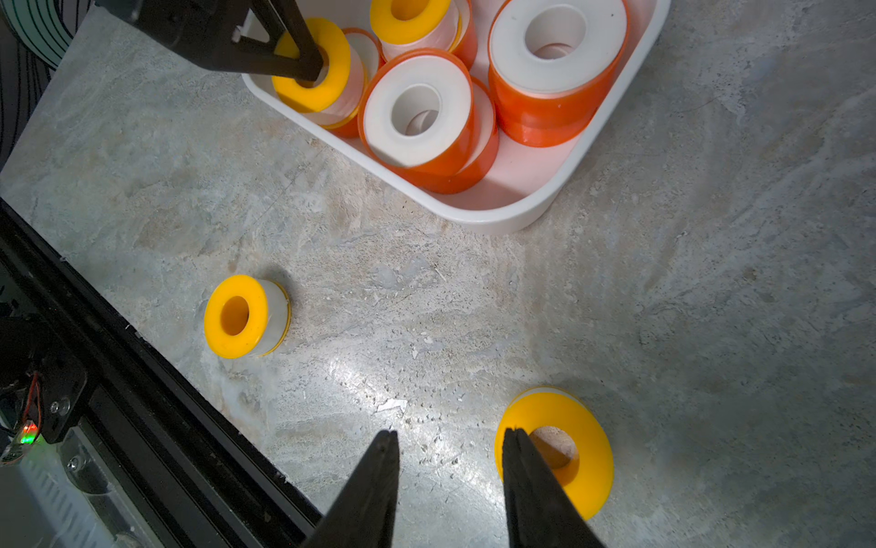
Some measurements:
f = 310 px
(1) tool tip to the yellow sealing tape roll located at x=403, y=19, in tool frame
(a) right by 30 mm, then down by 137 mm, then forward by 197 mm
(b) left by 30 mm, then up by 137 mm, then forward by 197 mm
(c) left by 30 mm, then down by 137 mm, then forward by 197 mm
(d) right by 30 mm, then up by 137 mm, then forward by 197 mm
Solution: (b) left by 30 mm, then up by 137 mm, then forward by 197 mm
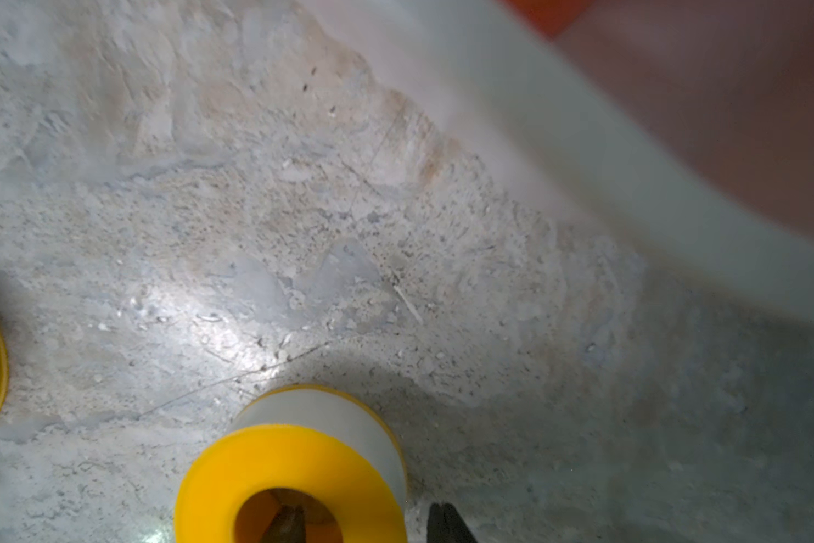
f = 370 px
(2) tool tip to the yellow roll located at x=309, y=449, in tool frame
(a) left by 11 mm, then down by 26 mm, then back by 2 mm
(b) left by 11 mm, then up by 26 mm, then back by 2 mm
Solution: (b) left by 11 mm, then up by 26 mm, then back by 2 mm
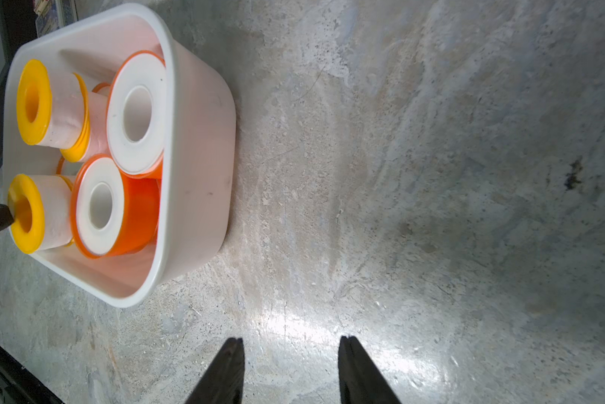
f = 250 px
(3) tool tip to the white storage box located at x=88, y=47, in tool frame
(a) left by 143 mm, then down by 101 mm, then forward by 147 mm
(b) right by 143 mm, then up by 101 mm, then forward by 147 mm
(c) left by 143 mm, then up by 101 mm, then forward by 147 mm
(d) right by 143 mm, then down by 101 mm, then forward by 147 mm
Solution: (c) left by 143 mm, then up by 101 mm, then forward by 147 mm
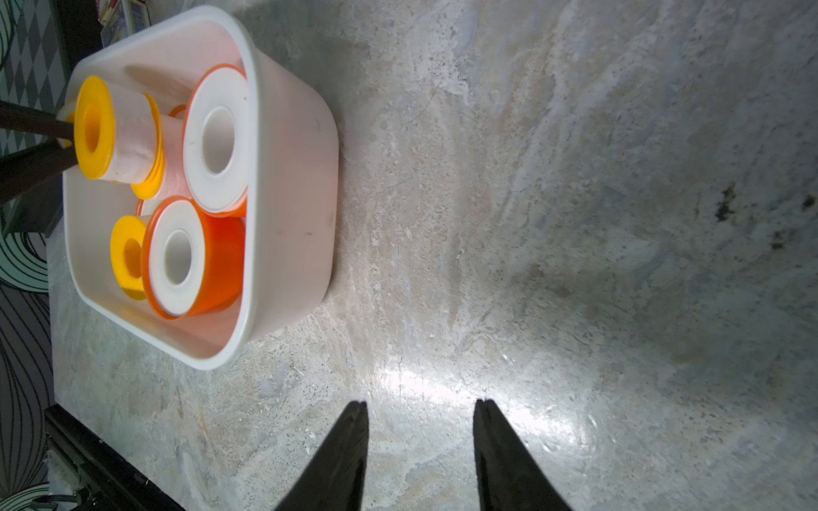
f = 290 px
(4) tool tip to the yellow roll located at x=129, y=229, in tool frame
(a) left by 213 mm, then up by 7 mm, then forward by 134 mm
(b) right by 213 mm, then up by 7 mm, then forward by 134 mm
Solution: (a) left by 213 mm, then up by 7 mm, then forward by 134 mm
